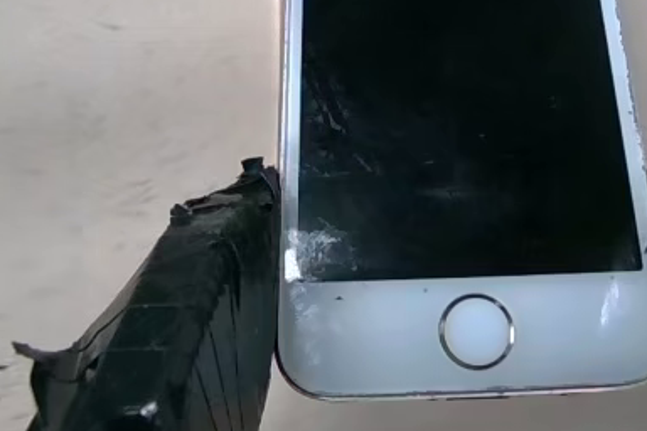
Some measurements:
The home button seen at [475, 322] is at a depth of 3.7 in.
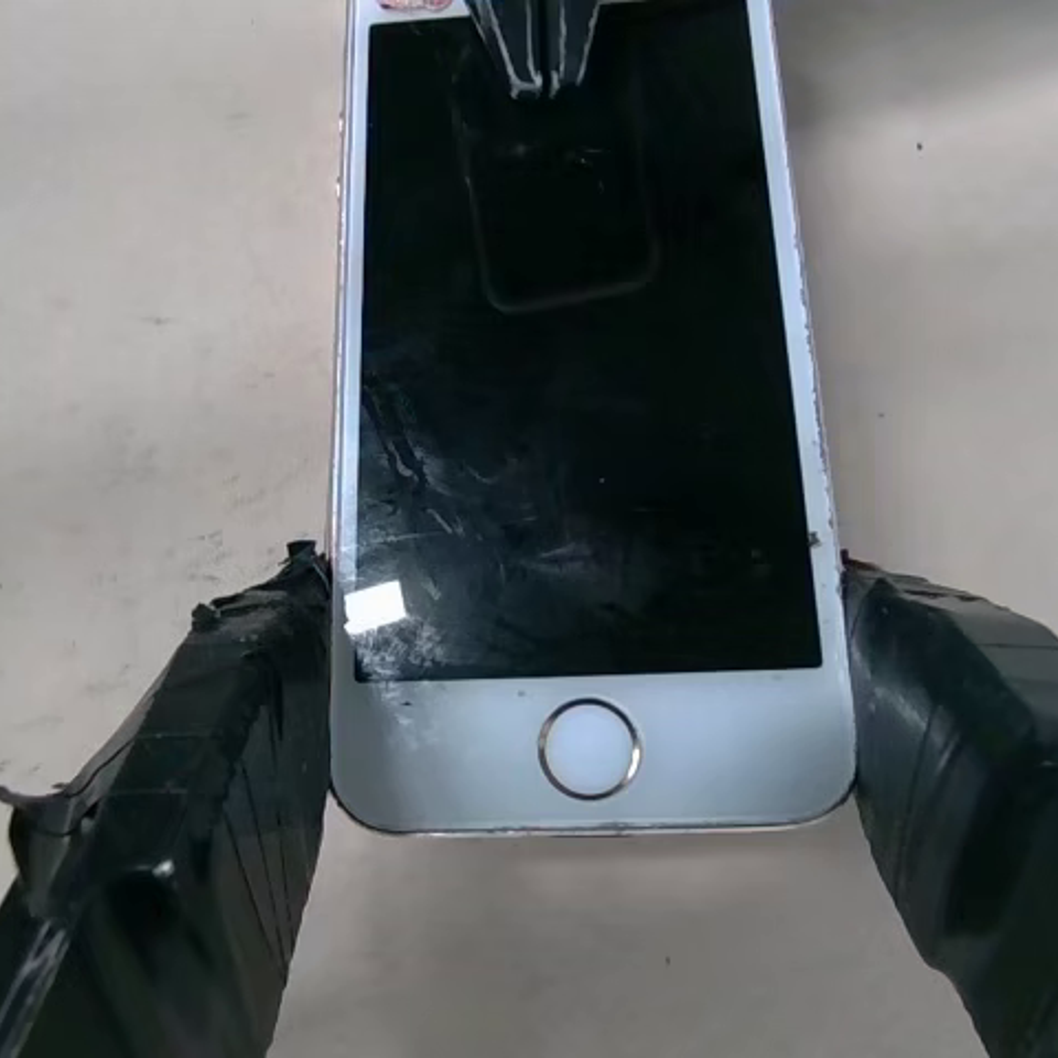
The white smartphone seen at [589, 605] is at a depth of 3.7 in.
